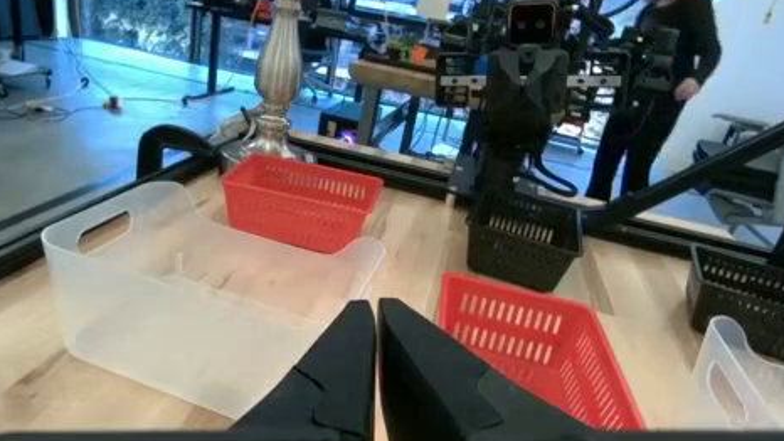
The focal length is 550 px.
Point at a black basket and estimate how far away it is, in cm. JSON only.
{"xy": [517, 238], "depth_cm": 52.5}
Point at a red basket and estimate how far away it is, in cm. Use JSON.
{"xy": [532, 332], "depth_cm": 41.7}
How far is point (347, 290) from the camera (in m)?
0.492
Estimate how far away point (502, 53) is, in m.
0.543
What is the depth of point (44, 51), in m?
4.869
